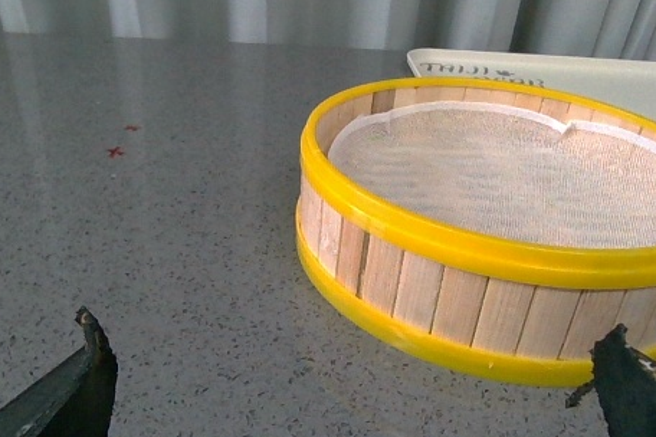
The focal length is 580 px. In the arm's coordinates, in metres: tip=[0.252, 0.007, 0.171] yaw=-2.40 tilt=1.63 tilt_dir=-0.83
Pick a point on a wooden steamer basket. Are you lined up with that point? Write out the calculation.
Wooden steamer basket: at (469, 301)
Spot straight below the gripper: below the image
Error right in the image ≈ 0.060 m
Error up in the image ≈ 0.108 m
Image right, in the arm's axes = (cos(yaw), sin(yaw)) = (cos(-2.40), sin(-2.40)) = (-0.737, -0.675)
Image up, in the arm's axes = (-sin(yaw), cos(yaw)) = (0.675, -0.737)
Move = error right × image right + error up × image up = 0.060 × (-0.737, -0.675) + 0.108 × (0.675, -0.737) = (0.029, -0.120) m
Goal = tip + move = (0.252, 0.007) + (0.029, -0.120) = (0.281, -0.113) m
Length of the move = √(0.029² + (-0.120)²) = 0.123 m
Lined up (within 0.02 m)? 0.123 ≥ 0.02, so no
